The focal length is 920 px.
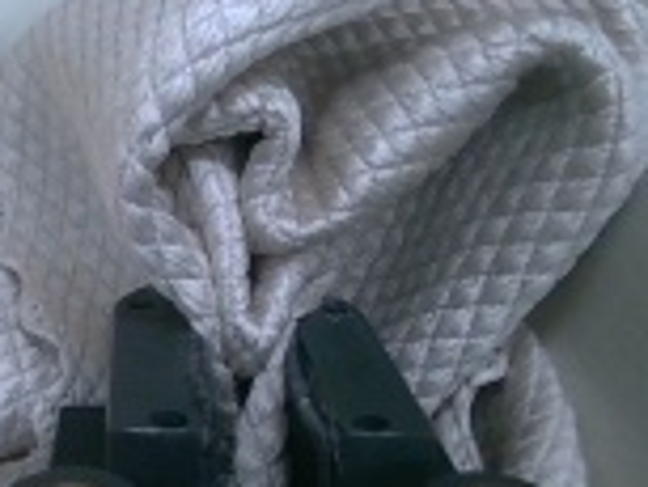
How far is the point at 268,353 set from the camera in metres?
0.097

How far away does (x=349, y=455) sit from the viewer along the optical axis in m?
0.078

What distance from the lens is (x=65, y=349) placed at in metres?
0.094

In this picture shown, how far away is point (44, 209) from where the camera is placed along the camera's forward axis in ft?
0.319

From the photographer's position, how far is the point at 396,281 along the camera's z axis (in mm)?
109

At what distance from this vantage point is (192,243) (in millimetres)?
97

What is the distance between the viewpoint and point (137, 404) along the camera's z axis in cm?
7.9
